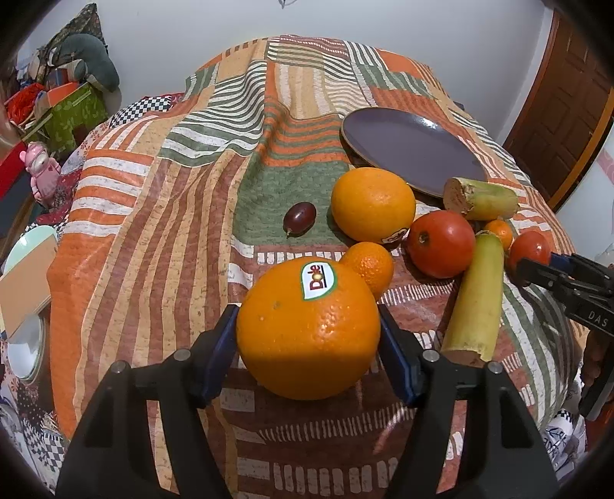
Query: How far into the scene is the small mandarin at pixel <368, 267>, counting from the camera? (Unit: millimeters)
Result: 127
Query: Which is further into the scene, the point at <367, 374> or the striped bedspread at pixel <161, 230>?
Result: striped bedspread at pixel <161, 230>
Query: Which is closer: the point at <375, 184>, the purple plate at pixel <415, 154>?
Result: point at <375, 184>
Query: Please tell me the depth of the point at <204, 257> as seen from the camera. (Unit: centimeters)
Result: 13.7
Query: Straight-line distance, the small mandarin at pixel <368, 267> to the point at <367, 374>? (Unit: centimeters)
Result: 5.9
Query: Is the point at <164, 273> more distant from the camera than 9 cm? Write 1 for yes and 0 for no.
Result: 1
